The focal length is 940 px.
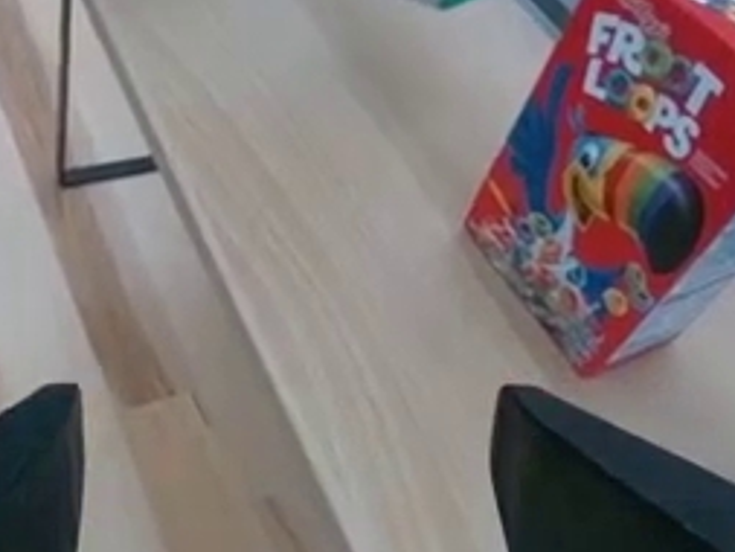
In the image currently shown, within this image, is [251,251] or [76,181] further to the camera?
[76,181]

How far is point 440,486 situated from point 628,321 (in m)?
0.076

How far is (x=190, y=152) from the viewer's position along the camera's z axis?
0.342 metres

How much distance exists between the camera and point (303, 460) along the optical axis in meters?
0.281

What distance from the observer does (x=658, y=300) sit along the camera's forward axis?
0.290m

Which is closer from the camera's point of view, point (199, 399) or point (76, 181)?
point (199, 399)

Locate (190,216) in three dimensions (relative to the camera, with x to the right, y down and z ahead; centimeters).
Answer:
(-6.3, -2.1, 32.5)

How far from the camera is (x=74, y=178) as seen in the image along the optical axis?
0.508 meters

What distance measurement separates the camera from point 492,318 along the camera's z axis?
13.00 inches

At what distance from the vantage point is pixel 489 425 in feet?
0.994

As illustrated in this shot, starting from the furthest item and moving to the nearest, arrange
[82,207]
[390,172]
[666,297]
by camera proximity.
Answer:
1. [82,207]
2. [390,172]
3. [666,297]

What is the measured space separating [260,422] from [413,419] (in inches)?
6.52

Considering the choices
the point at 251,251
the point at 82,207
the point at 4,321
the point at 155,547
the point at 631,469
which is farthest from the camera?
the point at 82,207

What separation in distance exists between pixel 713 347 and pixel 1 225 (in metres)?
0.339

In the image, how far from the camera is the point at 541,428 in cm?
9.6

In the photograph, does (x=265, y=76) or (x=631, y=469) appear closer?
(x=631, y=469)

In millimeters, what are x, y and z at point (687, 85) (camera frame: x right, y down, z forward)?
(81, -49, 260)

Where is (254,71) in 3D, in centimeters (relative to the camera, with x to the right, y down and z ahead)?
(-4.7, -8.3, 37.8)

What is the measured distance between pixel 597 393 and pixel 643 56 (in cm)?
11.1

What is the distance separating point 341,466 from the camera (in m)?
0.280

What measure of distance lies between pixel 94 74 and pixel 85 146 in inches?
2.51

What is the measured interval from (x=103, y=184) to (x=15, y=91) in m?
0.089

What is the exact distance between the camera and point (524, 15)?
0.450m
